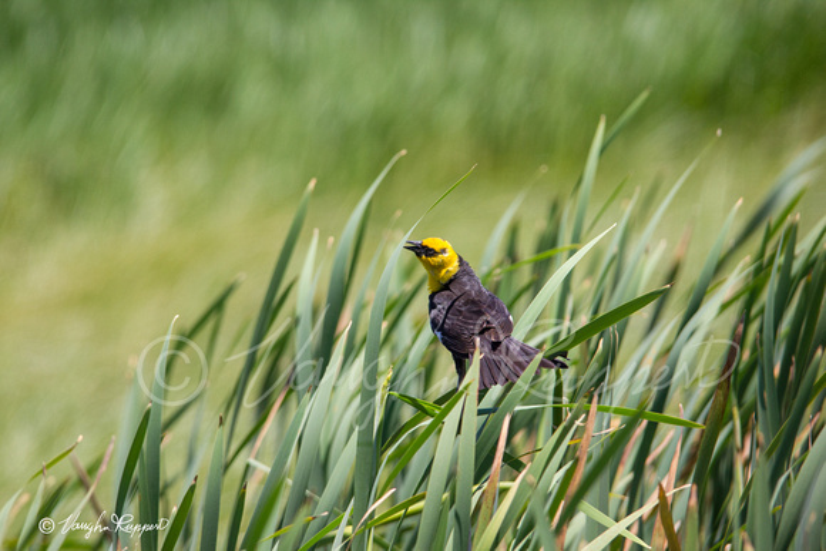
the bird near <472, 318> camera depth: 1.10 metres
the blade of grass near <267, 308> depth (from camera): 1.38 metres
width across the bird near <472, 318>: 0.07 metres
